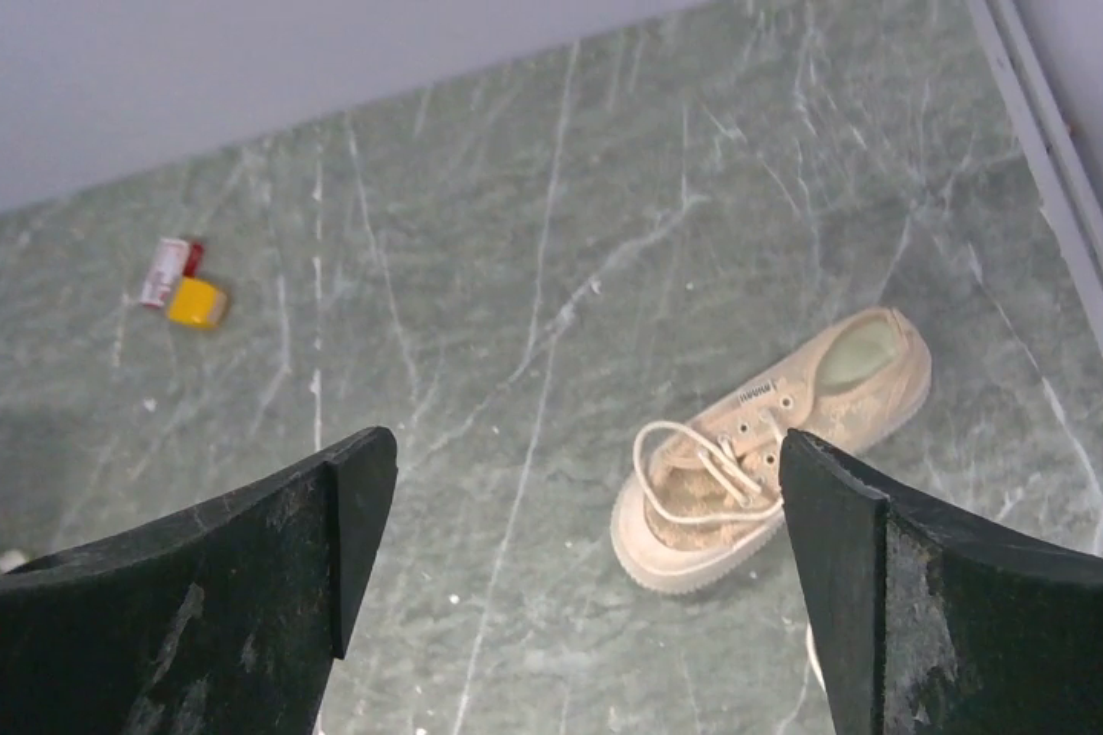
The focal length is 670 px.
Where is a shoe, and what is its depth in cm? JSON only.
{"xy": [696, 513], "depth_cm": 42.8}
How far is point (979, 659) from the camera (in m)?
0.069
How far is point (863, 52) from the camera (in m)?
0.553
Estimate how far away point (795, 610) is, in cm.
44.6
